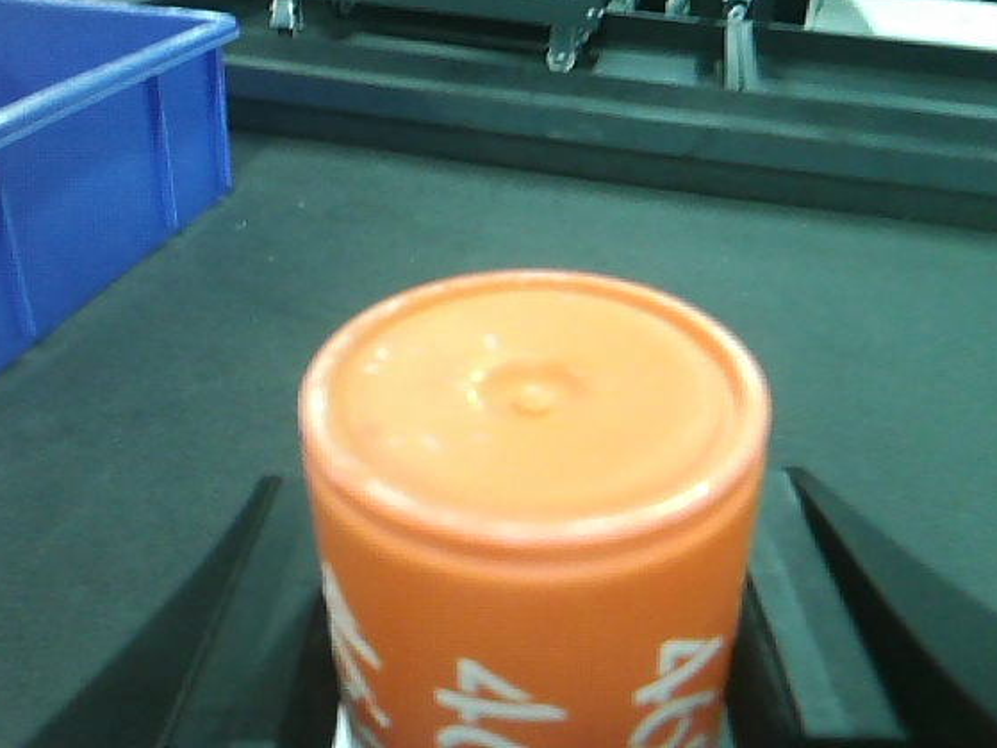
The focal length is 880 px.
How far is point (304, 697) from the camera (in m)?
0.083
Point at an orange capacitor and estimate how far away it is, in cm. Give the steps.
Position in the image: (537, 429)
Opposite edges: (313, 508), (757, 508)
Size in pixels = 757 - 313 = 444 px
Physical size ≈ 4.2 cm
Depth = focal length · physical size / size in pixels = 880 · 4.2 / 444 = 8.3 cm
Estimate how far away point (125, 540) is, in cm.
48.7
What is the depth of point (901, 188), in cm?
93.1
